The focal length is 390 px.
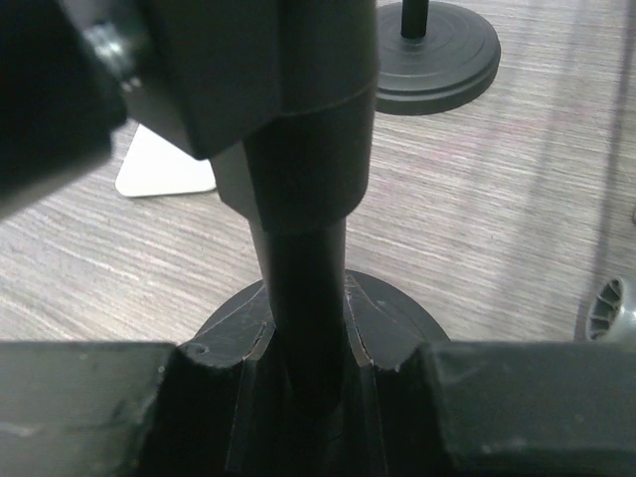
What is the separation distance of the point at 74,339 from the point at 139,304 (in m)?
0.033

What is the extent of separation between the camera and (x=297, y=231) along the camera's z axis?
0.069 meters

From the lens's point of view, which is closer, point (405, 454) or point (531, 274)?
point (405, 454)

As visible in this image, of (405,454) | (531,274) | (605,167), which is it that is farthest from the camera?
(605,167)

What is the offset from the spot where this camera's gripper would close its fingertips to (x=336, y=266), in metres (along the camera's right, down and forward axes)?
(0.006, -0.012, -0.067)

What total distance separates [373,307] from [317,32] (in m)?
0.074

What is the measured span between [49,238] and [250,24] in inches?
9.15

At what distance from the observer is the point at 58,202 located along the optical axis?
23.6 centimetres

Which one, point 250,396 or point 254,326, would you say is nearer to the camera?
point 250,396

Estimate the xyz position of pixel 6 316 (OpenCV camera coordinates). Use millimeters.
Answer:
(-158, 40, 194)

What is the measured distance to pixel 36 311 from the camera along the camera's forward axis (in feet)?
0.635

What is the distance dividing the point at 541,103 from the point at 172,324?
24.1cm

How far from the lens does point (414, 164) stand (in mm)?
217

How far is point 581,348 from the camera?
0.034m

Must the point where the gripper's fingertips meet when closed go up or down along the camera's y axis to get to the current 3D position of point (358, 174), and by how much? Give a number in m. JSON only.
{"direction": "up", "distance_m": 0.029}

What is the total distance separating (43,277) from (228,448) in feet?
0.632

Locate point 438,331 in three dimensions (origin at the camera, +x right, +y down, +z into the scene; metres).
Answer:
(0.044, 0.035, 0.145)

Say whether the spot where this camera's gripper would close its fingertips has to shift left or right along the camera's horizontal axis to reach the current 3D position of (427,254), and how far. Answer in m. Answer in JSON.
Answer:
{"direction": "right", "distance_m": 0.054}

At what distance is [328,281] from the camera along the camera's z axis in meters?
0.084

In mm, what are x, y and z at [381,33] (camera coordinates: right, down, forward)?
(42, -139, 262)

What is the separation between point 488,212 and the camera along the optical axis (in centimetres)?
19.4

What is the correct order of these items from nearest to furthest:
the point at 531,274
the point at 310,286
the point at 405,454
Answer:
the point at 405,454, the point at 310,286, the point at 531,274

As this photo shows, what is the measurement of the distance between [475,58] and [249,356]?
24.0 centimetres

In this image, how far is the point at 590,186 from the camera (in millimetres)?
195

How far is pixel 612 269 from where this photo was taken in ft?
0.555

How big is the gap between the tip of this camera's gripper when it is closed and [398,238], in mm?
62

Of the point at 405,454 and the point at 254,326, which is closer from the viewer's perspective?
the point at 405,454
